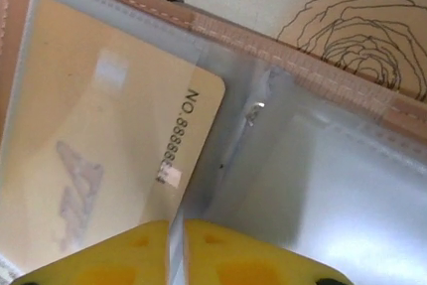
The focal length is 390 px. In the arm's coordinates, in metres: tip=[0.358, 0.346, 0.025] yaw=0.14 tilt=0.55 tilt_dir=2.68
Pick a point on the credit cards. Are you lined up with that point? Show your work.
Credit cards: at (98, 131)
Spot straight below the gripper: (186, 228)
Offset right in the image ≈ -0.024 m
Offset up in the image ≈ 0.023 m
Image right, in the arm's axes = (cos(yaw), sin(yaw)) = (cos(0.14), sin(0.14)) = (0.990, 0.140)
Image up, in the arm's axes = (-sin(yaw), cos(yaw)) = (-0.140, 0.990)
Move = offset right × image right + offset up × image up = -0.024 × (0.990, 0.140) + 0.023 × (-0.140, 0.990) = (-0.027, 0.019) m
Target = tip + move = (0.358, 0.346) + (-0.027, 0.019) = (0.331, 0.365) m
Length of the move = √((-0.027)² + 0.019²) = 0.033 m
Lined up (within 0.02 m)? 0.033 ≥ 0.02, so no
